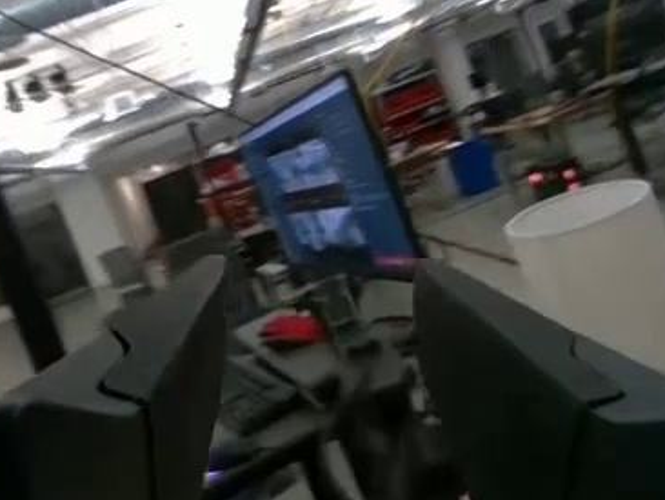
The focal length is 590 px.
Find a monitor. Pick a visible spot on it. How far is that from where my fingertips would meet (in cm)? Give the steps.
Where the fingertips would meet: pixel (325, 282), depth ~ 10.9 cm
Monitor: pixel (313, 151), depth ~ 129.8 cm
Ahead = object depth - fingertip depth = 129.8 - 10.9 = 118.9 cm
Right of the fingertips ~ 8.9 cm
Down from the fingertips ~ -8.4 cm
Total distance = sqrt(ahead**2 + right**2 + down**2) = sqrt(118.9**2 + 8.9**2 + (-8.4)**2) = 119.5 cm
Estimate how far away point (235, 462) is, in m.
1.120
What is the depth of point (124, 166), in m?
5.429
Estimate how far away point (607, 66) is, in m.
4.753
